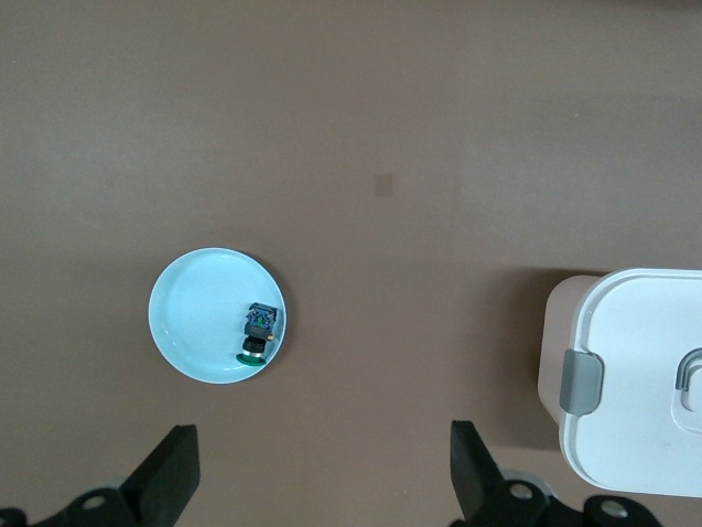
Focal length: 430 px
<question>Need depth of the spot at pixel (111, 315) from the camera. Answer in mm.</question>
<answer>592 millimetres.</answer>
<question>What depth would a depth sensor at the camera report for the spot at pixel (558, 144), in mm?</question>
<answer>552 millimetres.</answer>
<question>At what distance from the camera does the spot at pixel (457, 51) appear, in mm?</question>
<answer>545 millimetres.</answer>
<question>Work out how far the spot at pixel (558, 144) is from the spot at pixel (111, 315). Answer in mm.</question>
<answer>645 millimetres.</answer>
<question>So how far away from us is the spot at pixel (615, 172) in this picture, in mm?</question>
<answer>554 millimetres.</answer>
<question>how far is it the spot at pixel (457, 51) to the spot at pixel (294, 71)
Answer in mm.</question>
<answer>211 millimetres.</answer>
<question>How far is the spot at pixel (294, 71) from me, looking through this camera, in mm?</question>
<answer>553 millimetres.</answer>
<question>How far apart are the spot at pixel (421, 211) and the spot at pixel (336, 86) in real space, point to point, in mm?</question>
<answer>195 millimetres.</answer>
